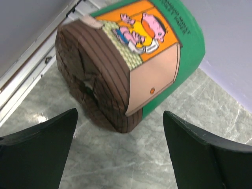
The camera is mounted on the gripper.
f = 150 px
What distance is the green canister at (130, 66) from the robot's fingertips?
6.0 cm.

